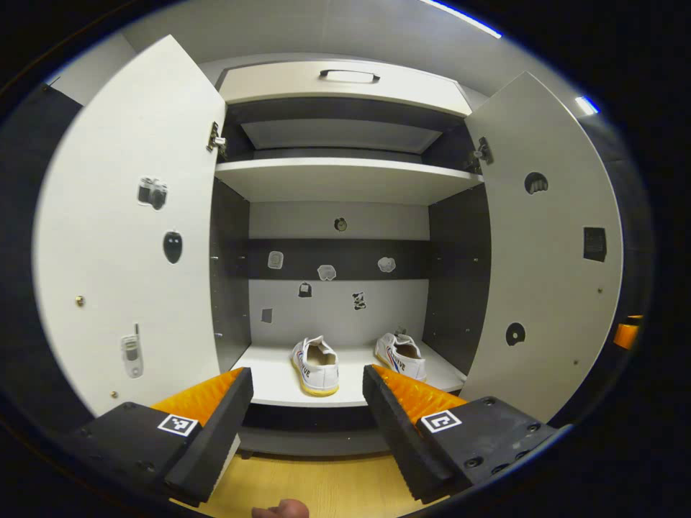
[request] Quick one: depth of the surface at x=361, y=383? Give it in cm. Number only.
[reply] 40.1
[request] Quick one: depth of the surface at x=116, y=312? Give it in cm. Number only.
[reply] 11.3
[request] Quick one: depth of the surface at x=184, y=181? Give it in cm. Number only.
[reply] 22.0
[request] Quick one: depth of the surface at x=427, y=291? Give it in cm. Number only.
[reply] 63.5
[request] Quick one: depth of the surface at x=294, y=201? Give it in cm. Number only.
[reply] 58.2
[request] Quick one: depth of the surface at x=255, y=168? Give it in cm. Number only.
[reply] 34.9
